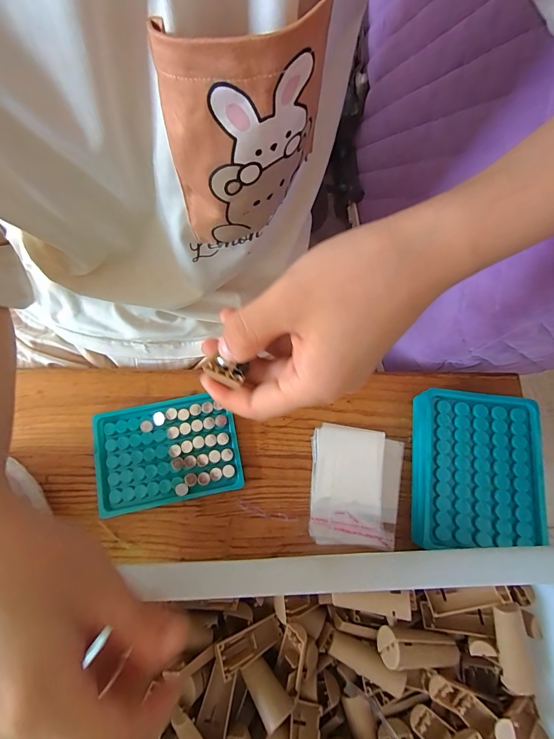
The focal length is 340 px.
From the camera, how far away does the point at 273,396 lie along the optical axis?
0.16 meters

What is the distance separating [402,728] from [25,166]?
0.41 metres

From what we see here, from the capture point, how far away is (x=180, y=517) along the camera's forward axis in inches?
12.45

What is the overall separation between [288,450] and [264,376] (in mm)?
175

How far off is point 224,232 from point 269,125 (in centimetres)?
7.6

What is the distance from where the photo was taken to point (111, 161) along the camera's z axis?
204 millimetres

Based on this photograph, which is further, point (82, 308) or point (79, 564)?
point (82, 308)

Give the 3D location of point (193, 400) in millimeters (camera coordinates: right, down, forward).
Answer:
(-81, 30, 335)

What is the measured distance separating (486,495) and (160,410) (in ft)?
0.97

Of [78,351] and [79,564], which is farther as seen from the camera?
[78,351]

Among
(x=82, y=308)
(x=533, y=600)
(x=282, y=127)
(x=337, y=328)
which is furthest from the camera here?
(x=82, y=308)

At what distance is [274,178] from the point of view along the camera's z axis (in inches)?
7.95

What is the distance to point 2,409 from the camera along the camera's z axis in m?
0.20

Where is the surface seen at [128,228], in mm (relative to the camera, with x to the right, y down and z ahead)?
(-110, -105, 256)

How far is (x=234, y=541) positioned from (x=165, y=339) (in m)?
0.21

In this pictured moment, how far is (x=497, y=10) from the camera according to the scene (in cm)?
23.6

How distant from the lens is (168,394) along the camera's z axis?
0.35m

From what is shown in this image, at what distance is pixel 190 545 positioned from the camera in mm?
310

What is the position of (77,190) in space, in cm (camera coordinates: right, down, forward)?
(-12.4, -11.1, 21.4)

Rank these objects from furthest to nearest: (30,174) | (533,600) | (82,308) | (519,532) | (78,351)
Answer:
(78,351)
(82,308)
(519,532)
(533,600)
(30,174)

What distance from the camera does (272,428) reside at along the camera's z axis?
337 millimetres

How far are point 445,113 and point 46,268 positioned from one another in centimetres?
36.7
